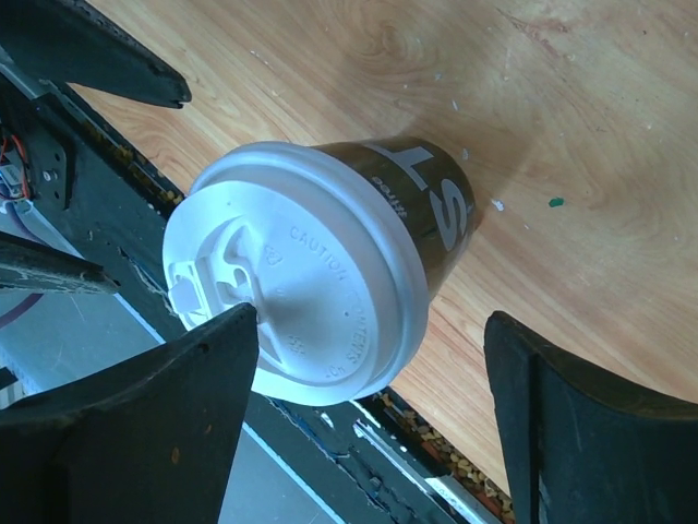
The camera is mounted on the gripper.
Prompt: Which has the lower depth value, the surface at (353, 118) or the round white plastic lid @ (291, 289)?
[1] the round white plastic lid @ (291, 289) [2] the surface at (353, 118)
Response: [1] the round white plastic lid @ (291, 289)

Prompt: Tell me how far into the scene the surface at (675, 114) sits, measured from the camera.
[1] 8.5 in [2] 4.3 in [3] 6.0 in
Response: [3] 6.0 in

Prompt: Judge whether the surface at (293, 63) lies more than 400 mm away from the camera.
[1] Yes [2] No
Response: [2] No

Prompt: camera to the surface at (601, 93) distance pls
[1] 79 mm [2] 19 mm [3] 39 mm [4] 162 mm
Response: [4] 162 mm

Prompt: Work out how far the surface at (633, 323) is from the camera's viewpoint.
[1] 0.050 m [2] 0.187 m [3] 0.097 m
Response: [2] 0.187 m

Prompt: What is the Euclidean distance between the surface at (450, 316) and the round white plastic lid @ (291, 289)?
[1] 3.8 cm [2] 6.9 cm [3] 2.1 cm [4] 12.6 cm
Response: [4] 12.6 cm

